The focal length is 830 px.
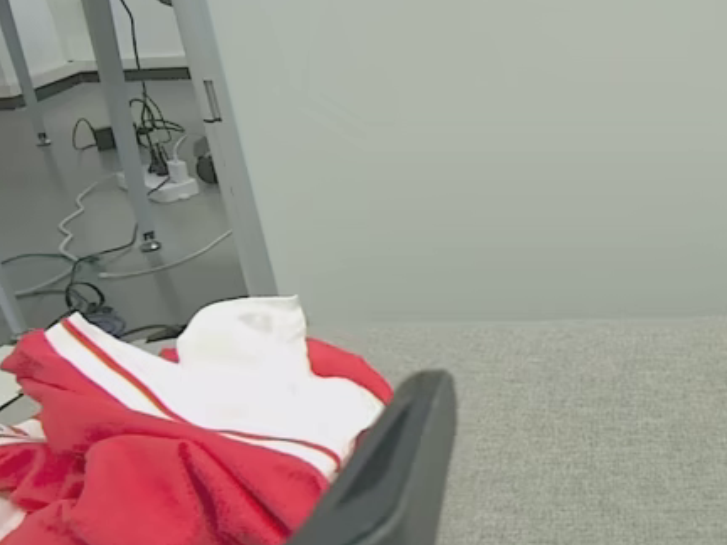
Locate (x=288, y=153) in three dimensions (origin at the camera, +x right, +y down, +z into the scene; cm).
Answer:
(-5.9, -10.0, 74.6)

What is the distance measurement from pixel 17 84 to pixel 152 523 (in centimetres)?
272.7

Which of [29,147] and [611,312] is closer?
[611,312]

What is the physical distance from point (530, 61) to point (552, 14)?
0.039 metres

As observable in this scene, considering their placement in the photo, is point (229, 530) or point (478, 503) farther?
point (478, 503)

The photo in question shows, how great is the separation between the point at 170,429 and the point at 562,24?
458 millimetres

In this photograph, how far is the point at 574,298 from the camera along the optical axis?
72.0cm

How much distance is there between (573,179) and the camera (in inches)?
26.52

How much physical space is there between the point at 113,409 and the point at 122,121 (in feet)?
4.510

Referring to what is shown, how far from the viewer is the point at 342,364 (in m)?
0.388

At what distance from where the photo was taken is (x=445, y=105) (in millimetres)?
682

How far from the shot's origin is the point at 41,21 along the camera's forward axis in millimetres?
2985

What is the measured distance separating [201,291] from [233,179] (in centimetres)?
78.3

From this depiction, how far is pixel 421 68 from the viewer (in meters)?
0.675

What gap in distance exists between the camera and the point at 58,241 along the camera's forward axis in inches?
72.27

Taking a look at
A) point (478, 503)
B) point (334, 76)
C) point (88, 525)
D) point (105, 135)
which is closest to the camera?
point (88, 525)

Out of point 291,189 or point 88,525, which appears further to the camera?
point 291,189

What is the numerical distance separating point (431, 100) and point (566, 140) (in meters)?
0.113

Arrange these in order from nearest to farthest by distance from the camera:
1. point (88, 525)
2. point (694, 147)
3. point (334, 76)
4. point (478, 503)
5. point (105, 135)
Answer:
point (88, 525), point (478, 503), point (694, 147), point (334, 76), point (105, 135)

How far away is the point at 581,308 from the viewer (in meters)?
0.721

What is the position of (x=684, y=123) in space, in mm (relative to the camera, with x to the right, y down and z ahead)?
(251, -122, 624)

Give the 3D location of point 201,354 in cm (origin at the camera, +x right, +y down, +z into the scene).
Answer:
(-7.0, 3.7, 39.6)

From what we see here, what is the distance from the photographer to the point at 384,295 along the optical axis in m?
0.779
